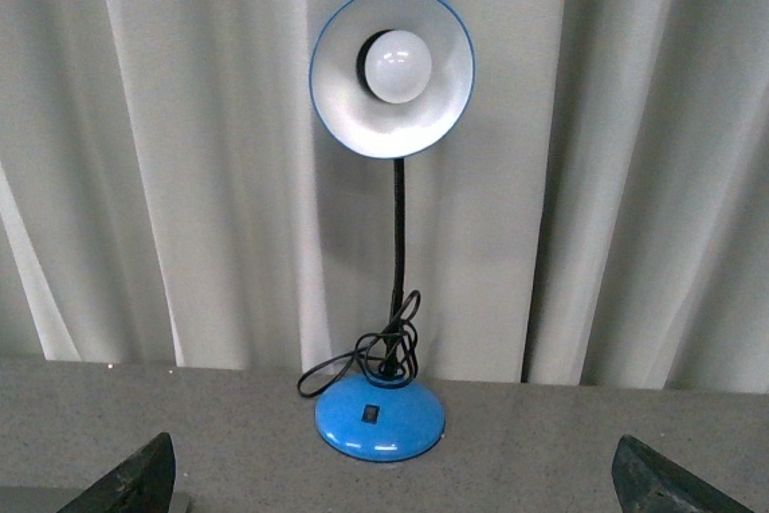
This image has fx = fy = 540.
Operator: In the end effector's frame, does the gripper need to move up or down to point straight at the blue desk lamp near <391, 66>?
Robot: Up.
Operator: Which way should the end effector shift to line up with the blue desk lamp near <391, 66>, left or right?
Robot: Right.
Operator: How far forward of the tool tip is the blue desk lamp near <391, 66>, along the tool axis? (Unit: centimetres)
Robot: 33.6 cm.
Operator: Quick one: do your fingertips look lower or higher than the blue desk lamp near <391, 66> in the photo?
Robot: Lower.
